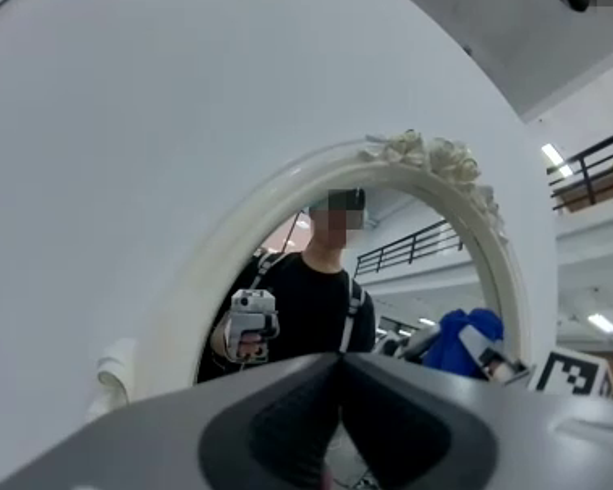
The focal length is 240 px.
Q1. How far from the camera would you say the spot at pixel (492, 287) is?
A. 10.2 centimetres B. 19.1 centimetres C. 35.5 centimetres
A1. C

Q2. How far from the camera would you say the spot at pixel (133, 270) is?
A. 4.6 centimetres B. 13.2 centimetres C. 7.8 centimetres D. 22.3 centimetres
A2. D

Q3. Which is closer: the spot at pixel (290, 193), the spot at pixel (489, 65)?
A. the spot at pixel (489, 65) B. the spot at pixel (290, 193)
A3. B

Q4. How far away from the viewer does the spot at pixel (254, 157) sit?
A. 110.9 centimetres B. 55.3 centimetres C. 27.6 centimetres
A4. C

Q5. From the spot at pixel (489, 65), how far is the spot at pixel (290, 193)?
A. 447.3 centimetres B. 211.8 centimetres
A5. A

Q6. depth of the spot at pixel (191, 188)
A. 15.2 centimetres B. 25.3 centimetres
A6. B

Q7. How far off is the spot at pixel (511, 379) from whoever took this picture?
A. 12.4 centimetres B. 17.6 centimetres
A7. B

